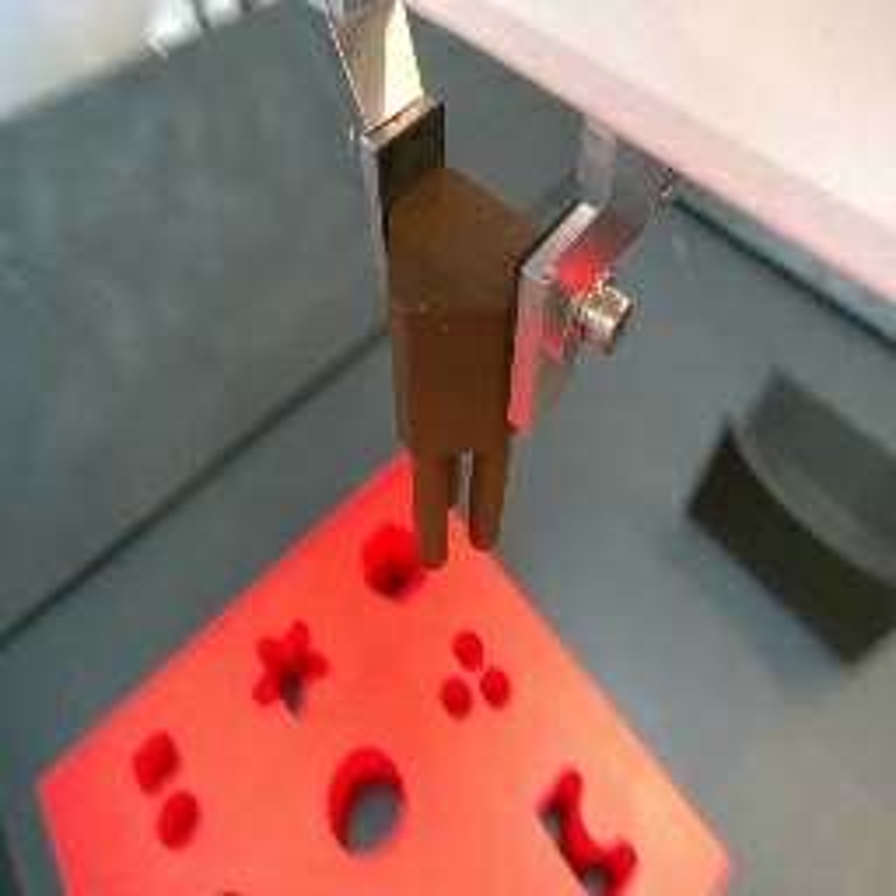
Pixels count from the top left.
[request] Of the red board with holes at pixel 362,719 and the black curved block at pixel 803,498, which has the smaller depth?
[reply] the red board with holes
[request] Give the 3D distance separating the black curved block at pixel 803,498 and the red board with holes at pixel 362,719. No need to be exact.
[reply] about 32 cm
